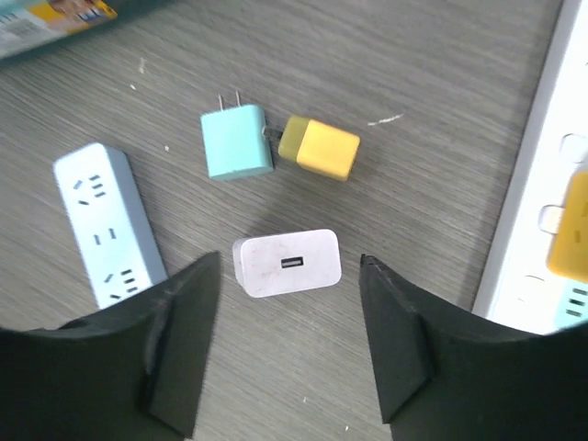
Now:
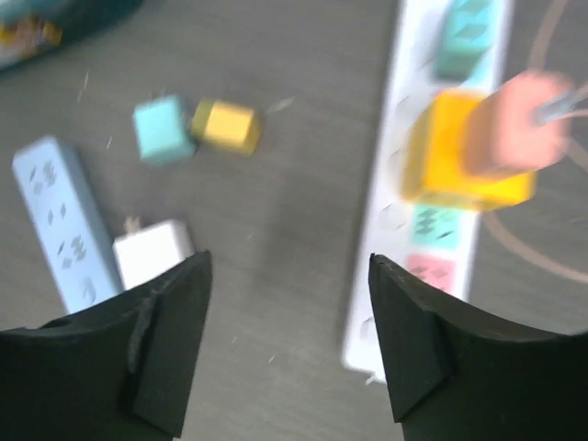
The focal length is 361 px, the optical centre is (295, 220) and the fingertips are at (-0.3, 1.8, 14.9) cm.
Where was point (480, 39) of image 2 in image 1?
out of view
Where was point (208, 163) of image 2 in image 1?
[288, 184]
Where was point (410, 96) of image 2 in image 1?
[572, 134]
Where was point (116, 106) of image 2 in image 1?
[176, 105]
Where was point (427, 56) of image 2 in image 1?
out of view
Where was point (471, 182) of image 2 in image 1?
out of view
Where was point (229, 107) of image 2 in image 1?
[328, 131]
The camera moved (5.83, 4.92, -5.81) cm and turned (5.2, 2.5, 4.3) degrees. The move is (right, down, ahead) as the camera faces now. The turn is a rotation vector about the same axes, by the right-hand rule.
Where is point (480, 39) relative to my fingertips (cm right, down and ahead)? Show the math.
Match in image 1: out of view, so can't triangulate
Estimated depth ≈ 22.1 cm
Right of the camera ≈ 11.5 cm
Down from the camera ≈ -11.2 cm
Offset = (right, down, depth) - fingertips = (11.5, -11.2, 22.1) - (-0.3, 1.8, 14.9) = (11.8, -13.0, 7.2) cm
Would closing now pinch that exact spot? no
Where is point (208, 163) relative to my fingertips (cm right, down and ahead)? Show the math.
Match in image 1: (288, 184)
Lens distortion: small
Without the rotation = (288, 184) rotated by (-5.2, -2.5, -4.3) degrees = (271, 218)
Parallax in x = 271 - 208 = 63 px
Pixels from centre = 271 - 295 = -24 px
Depth = (focal length × move right - pixels from centre × move ahead) / parallax = (361 × 5.83 - (-24) × (-5.81)) / 63 = (2104.63 - 139.44) / 63 = 1965.19 / 63 = 31.2 cm
Right of the camera = (x - centre x) × depth / focal length = (208 - 295) × 31.2 / 361 = -7.5 cm
Down from the camera = (y - centre y) × depth / focal length = (163 - 220) × 31.2 / 361 = -4.9 cm
Offset = (right, down, depth) - fingertips = (-7.5, -4.9, 31.2) - (-0.3, 1.8, 14.9) = (-7.2, -6.7, 16.3) cm
Would closing now pinch that exact spot? no
